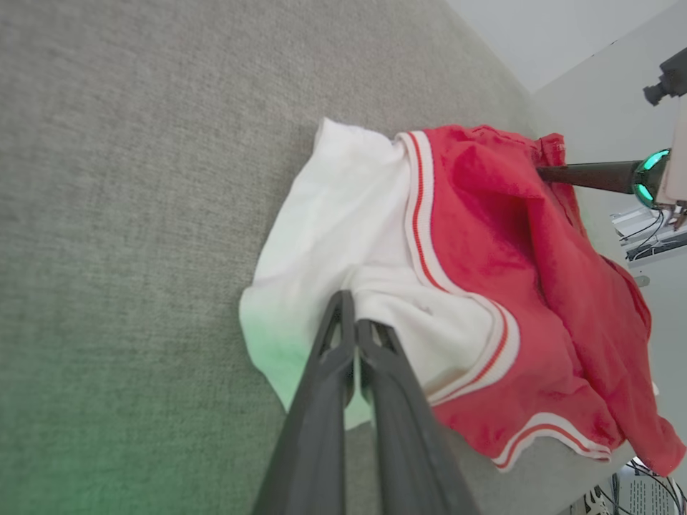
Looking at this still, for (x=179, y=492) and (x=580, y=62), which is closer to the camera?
(x=179, y=492)

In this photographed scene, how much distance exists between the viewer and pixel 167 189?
105 millimetres

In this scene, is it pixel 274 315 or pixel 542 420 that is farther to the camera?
pixel 542 420

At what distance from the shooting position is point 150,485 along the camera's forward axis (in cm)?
9.3

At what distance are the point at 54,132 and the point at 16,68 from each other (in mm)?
20

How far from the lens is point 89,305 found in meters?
0.09

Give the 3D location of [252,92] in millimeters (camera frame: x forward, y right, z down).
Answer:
(131, -34, -61)

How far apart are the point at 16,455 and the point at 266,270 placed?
73mm

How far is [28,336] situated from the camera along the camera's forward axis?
0.08 metres

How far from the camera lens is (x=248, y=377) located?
0.362ft

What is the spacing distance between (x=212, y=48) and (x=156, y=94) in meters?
0.03

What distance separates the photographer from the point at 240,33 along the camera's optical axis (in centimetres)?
13.5

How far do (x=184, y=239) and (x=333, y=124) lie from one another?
69 millimetres

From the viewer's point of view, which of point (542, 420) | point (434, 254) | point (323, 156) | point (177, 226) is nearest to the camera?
point (177, 226)

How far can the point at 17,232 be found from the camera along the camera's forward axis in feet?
0.27

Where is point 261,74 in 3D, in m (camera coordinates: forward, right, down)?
(0.135, -0.032, -0.071)

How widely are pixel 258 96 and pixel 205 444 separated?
0.12m

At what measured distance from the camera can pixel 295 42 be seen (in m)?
0.15

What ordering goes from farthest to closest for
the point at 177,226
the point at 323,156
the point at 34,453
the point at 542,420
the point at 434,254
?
the point at 542,420, the point at 434,254, the point at 323,156, the point at 177,226, the point at 34,453

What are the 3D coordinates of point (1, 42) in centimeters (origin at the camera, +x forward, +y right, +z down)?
(8.9, -9.0, -5.6)

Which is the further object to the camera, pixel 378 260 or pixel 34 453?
pixel 378 260

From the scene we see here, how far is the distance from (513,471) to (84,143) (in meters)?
0.23

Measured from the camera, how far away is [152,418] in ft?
0.31
